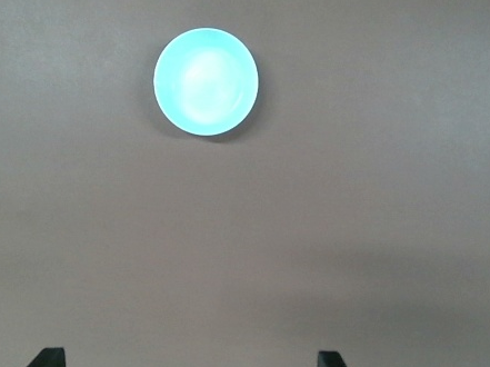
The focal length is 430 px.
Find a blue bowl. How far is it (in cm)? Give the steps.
Location: (205, 71)
Endpoints: (205, 28), (205, 135)
Size in pixels = 135 - 28 = 107 px
Real size ≈ 12.4 cm
Depth = focal length × real size / size in pixels = 430 × 12.4 / 107 = 49.8 cm
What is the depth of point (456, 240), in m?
0.563
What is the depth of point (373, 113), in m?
0.538
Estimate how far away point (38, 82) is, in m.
0.535
